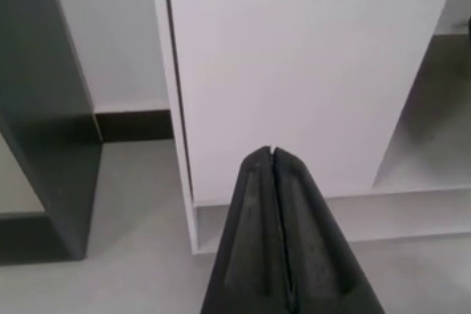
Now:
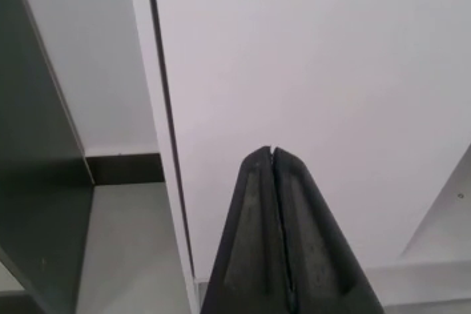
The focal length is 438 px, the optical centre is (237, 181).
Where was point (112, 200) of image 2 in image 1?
[119, 155]
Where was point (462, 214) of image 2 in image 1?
[430, 153]
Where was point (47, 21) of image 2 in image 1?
out of view
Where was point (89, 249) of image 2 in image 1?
[100, 197]
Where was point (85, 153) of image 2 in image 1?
[95, 110]
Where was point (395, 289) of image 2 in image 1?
[375, 226]
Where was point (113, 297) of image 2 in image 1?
[122, 236]
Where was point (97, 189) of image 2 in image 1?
[105, 146]
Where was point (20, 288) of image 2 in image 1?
[42, 212]
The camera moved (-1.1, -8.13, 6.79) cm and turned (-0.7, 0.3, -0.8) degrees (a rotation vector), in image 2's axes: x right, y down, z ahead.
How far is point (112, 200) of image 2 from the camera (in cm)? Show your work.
Match in image 1: (119, 155)
Lens distortion: small
Without the rotation = (119, 155) rotated by (0.7, -0.3, 0.8) degrees = (117, 148)
Shift in y = 148 − 200 = -52 px
Pixels from centre = 148 − 181 = -33 px
Depth = (focal length × move down − pixels from centre × move ahead) / shift = (438 × (-8.13) − (-33) × 6.79) / (-52) = (-3560.94 − (-224.07)) / (-52) = -3336.87 / (-52) = 64.2 cm
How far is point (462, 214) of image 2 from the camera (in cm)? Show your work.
Match in image 1: (430, 153)
Lens distortion: small
Without the rotation = (430, 153) rotated by (0.7, -0.3, 0.8) degrees = (428, 150)
Shift in y = 150 − 214 = -64 px
Pixels from centre = 150 − 181 = -31 px
Depth = (focal length × move down − pixels from centre × move ahead) / shift = (438 × (-8.13) − (-31) × 6.79) / (-64) = (-3560.94 − (-210.49)) / (-64) = -3350.45 / (-64) = 52.4 cm
